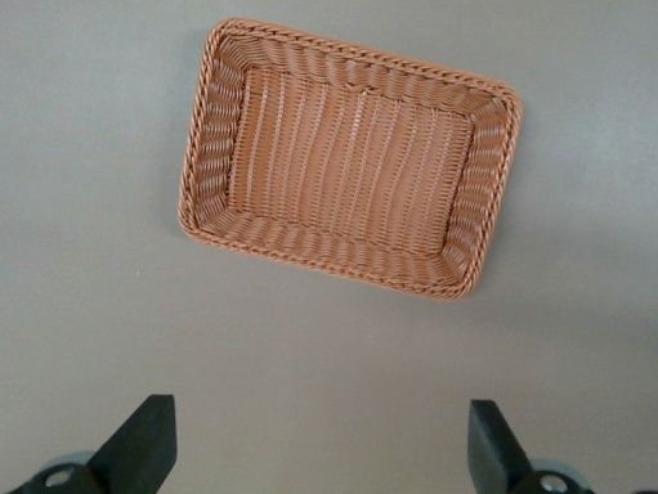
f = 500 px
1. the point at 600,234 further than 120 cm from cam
No.
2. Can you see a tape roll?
No.
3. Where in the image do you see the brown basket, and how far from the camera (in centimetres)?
350,54, 52.1 cm
